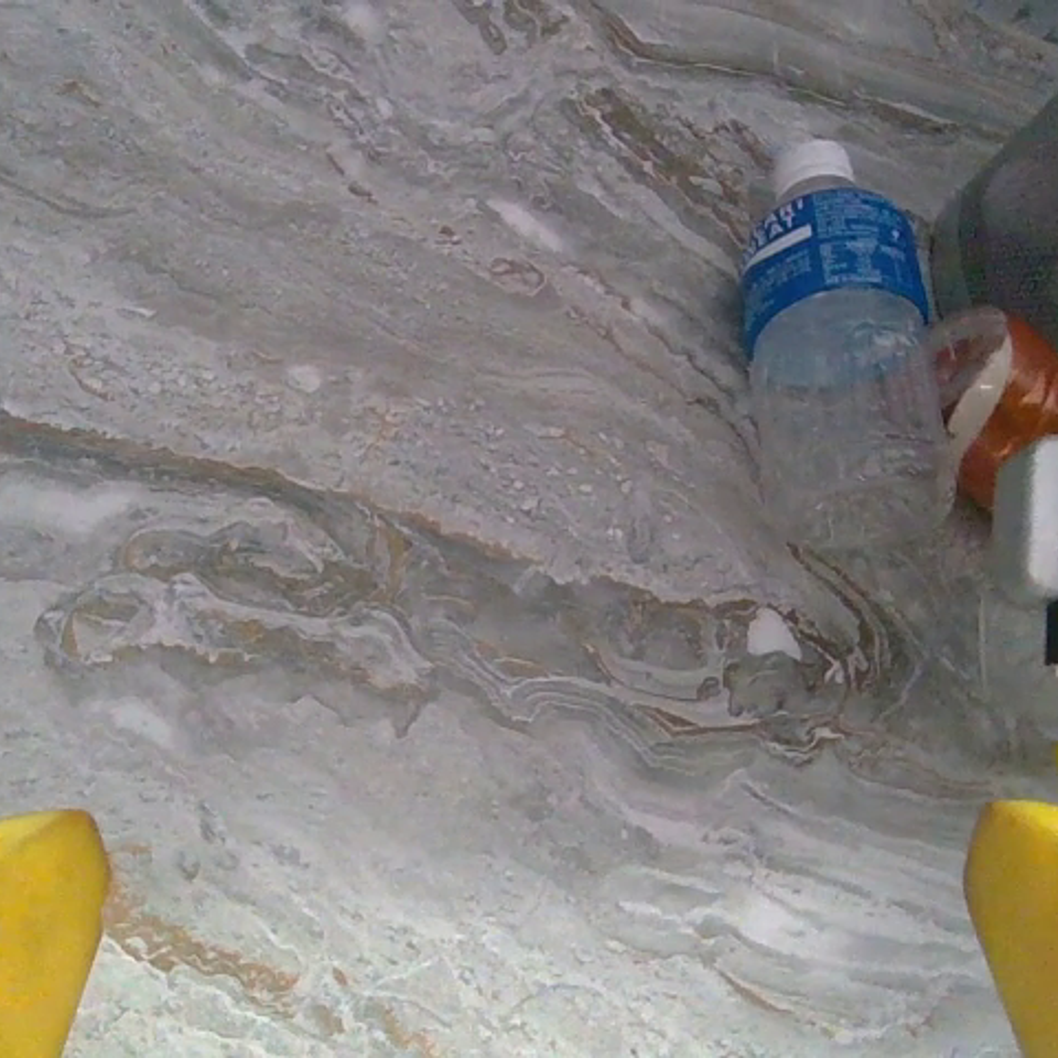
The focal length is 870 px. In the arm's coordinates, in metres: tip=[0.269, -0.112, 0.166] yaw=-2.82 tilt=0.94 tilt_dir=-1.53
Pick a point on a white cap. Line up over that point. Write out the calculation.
White cap: at (814, 162)
Where the gripper would land: (325, 903)
Error right in the image ≈ 0.156 m
Error up in the image ≈ 0.268 m
Image right, in the arm's axes = (cos(yaw), sin(yaw)) = (cos(-2.82), sin(-2.82)) = (-0.949, -0.316)
Image up, in the arm's axes = (-sin(yaw), cos(yaw)) = (0.316, -0.949)
Move = error right × image right + error up × image up = 0.156 × (-0.949, -0.316) + 0.268 × (0.316, -0.949) = (-0.063, -0.304) m
Goal = tip + move = (0.269, -0.112) + (-0.063, -0.304) = (0.206, -0.416) m
Distance to move = √((-0.063)² + (-0.304)²) = 0.310 m
Lined up before moving (within 0.02 m)? 0.310 ≥ 0.02, so no
